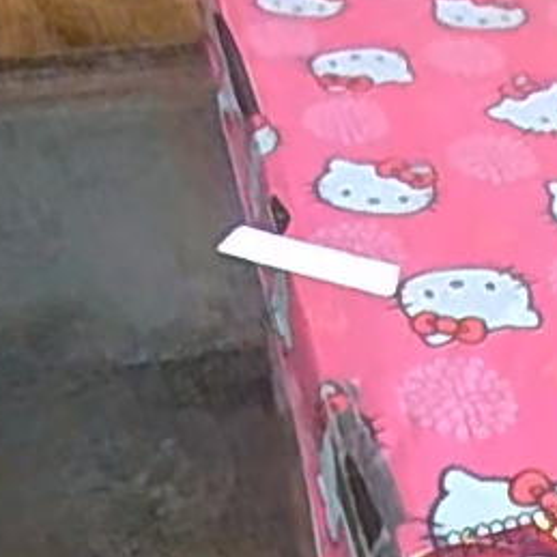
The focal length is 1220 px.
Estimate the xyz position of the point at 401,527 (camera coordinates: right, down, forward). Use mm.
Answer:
(56, 115, 555)

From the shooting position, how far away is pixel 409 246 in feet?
2.480

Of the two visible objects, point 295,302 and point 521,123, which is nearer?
point 295,302

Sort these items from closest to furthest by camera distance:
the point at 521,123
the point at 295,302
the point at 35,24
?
1. the point at 295,302
2. the point at 521,123
3. the point at 35,24

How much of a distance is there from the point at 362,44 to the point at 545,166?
0.749 feet

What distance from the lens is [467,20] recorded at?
1.037 m

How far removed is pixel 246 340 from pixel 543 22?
1.116 metres

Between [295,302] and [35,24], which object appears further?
[35,24]

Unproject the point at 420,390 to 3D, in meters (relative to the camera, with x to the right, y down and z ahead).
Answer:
(0.075, 0.059, 0.643)

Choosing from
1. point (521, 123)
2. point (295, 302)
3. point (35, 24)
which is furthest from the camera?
point (35, 24)

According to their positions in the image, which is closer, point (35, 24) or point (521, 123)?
point (521, 123)

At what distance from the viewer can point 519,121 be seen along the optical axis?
2.938 ft

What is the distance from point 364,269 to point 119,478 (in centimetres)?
118.6

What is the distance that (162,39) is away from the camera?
181.4 centimetres

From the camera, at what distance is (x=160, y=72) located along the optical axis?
1798 mm

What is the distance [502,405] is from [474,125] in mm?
292

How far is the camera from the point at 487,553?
1.507 feet

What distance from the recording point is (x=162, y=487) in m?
1.816

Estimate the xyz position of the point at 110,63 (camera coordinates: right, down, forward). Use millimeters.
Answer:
(-233, -299, 1784)

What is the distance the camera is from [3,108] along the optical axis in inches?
69.47

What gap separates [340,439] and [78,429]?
1326mm

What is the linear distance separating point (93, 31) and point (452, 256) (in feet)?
4.340

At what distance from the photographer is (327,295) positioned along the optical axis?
73.8cm
